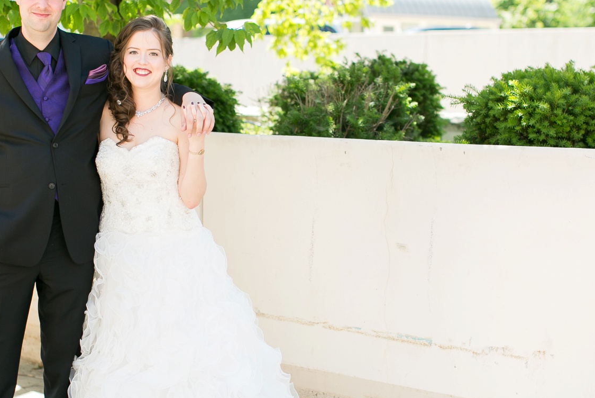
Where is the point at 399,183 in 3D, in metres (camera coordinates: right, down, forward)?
(0.48, -0.07, 4.58)

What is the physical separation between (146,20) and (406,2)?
90.1ft

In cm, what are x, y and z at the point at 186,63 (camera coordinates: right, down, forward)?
(-206, -252, 1811)

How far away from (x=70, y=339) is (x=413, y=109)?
10.4 feet

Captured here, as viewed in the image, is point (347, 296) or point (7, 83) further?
point (347, 296)

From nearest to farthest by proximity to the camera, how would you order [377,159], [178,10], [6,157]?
[6,157], [377,159], [178,10]

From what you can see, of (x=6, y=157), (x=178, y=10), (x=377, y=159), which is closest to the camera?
(x=6, y=157)

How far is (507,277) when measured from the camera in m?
4.31

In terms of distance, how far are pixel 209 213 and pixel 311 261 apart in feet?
2.52

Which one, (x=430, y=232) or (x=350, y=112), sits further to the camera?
(x=350, y=112)

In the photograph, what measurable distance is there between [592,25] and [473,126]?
115ft

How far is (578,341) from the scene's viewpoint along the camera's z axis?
4.18 m

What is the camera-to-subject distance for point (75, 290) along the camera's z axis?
414 cm

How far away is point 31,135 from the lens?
12.9 ft

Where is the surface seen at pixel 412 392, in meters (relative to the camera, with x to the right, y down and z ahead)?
(0.55, 0.92, 4.62)

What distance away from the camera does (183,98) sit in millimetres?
4149

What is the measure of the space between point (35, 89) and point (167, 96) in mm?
556

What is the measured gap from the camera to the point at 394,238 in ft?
15.1

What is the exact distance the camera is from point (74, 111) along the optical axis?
4009 millimetres

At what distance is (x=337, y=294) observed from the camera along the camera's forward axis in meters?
4.84

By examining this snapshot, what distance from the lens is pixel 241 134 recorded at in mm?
5355

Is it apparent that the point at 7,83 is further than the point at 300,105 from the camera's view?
No

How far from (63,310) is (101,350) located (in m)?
0.26
